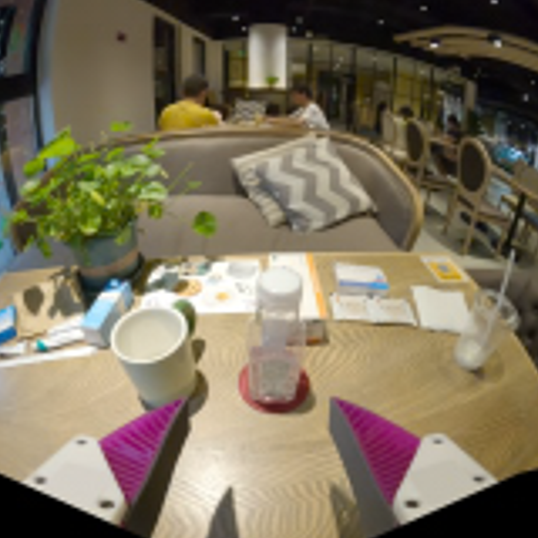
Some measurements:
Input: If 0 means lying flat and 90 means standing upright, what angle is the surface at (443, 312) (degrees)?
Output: Around 1°.
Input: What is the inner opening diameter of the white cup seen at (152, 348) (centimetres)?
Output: Around 7.8 centimetres.
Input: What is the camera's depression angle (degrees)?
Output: Around 35°.
